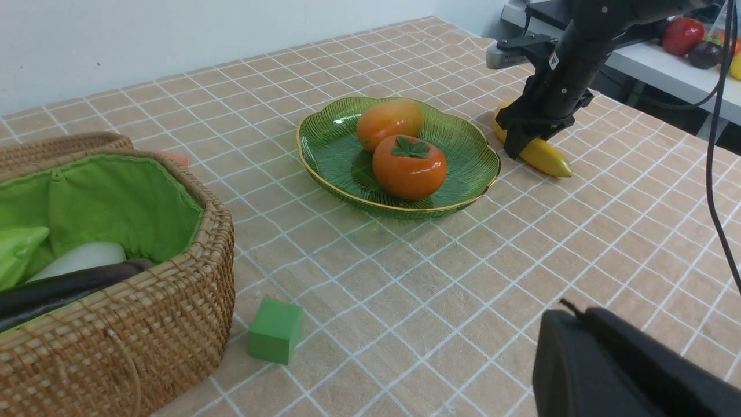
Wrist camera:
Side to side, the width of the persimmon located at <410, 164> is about 0.09 metres.
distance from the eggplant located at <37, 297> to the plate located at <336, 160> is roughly 0.42 metres
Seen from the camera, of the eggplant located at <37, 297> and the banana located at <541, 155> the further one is the banana.
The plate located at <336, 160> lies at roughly 0.70 metres from the camera.
